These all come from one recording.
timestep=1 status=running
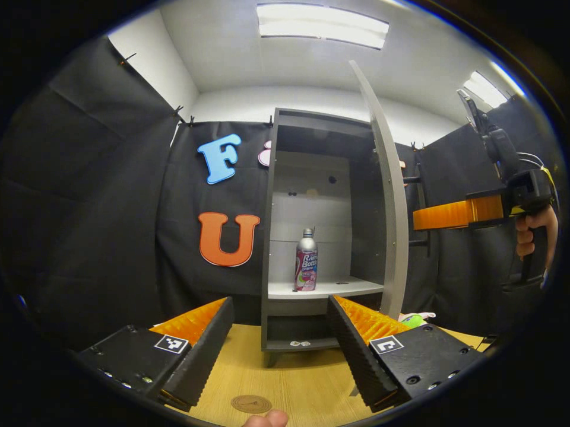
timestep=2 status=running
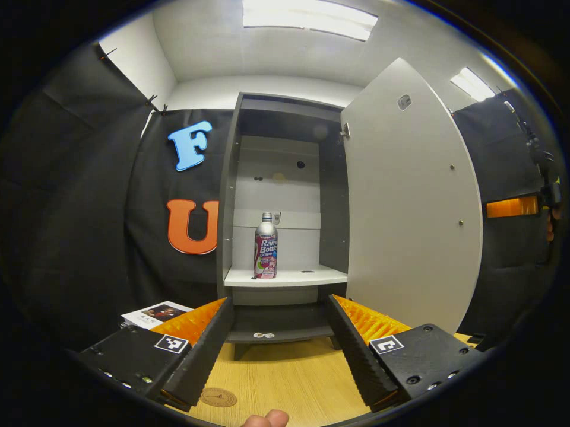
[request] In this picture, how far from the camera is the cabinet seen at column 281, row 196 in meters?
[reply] around 0.735 m
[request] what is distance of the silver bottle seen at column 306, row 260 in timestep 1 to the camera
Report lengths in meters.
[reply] around 0.492 m
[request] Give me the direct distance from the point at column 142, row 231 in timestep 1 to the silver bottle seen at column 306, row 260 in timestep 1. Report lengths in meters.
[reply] around 0.797 m
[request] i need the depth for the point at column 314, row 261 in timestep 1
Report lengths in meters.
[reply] around 0.496 m
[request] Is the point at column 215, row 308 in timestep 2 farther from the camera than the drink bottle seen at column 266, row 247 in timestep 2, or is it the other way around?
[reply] the drink bottle seen at column 266, row 247 in timestep 2
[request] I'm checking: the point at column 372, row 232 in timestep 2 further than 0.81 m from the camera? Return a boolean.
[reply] false
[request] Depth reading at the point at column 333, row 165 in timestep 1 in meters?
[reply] around 0.822 m
